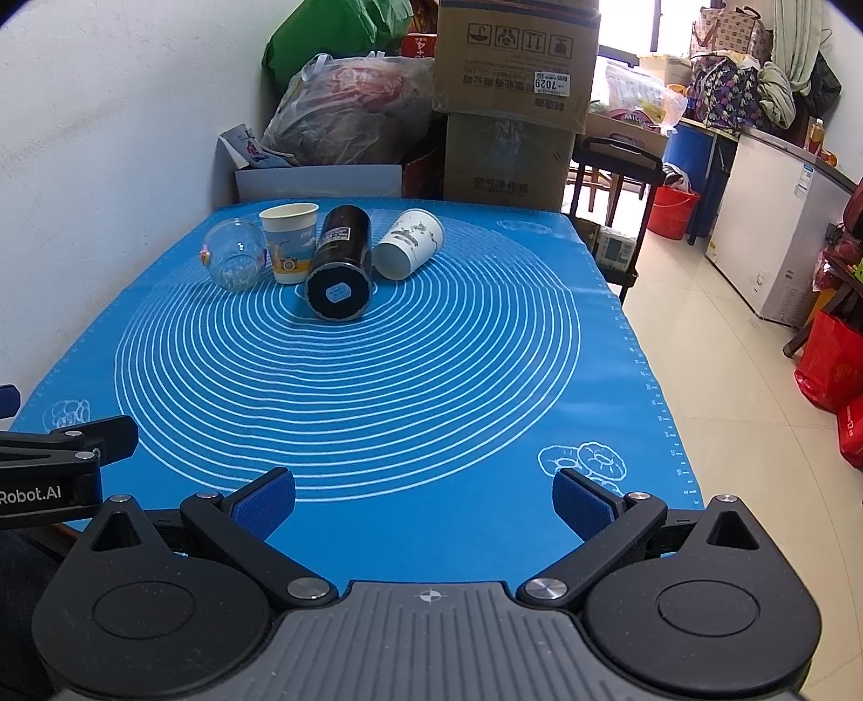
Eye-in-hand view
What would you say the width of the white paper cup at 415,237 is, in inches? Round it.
2 in
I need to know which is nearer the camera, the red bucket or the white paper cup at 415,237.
the white paper cup
